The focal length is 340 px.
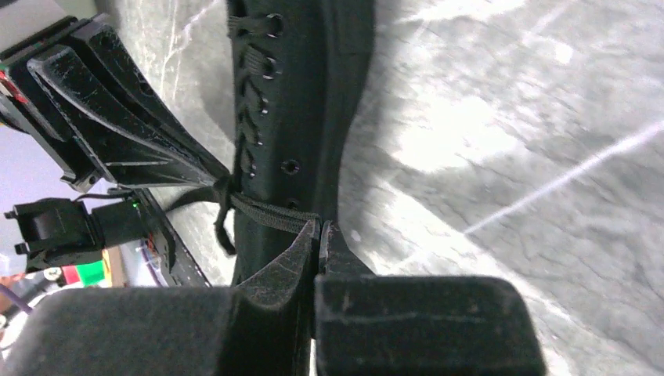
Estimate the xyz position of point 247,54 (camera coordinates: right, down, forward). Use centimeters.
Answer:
(-4.0, -5.8, 15.0)

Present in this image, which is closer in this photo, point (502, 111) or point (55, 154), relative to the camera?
point (502, 111)

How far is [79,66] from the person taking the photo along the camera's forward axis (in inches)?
7.50

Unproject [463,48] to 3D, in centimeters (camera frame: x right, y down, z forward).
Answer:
(4.8, -5.3, 13.0)

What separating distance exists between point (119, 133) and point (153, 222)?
291 mm

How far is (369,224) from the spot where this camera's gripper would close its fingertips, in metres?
0.046

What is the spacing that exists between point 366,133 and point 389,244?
0.197ft

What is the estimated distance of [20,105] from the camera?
0.189m

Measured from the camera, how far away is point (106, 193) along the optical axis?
49.9 cm

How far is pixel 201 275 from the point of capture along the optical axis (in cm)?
41.6

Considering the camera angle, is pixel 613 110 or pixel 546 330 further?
pixel 546 330

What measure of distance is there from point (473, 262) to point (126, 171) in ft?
0.771

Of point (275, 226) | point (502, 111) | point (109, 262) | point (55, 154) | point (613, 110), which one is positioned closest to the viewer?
point (613, 110)

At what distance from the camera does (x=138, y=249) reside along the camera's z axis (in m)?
0.600

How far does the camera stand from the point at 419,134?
0.153 meters

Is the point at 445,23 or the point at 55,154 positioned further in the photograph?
the point at 55,154

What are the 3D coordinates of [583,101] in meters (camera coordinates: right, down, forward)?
(0.078, -0.027, 0.107)

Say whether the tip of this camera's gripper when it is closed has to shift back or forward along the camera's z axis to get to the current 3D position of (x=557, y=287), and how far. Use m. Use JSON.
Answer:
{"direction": "back", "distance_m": 0.023}

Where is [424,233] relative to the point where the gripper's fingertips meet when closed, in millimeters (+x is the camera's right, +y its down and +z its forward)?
(47, 4, 14)

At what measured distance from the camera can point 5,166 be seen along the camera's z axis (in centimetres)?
60.7

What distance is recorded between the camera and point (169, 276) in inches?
19.87

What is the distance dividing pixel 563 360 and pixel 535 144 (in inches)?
3.35

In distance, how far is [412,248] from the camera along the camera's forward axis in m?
0.171

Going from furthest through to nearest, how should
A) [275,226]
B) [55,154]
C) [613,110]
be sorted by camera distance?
[55,154], [275,226], [613,110]

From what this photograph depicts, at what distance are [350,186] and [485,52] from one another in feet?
0.315

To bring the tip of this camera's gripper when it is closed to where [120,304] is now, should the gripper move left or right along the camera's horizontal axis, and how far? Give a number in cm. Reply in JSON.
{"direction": "left", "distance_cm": 1.6}

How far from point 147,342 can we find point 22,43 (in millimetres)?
236
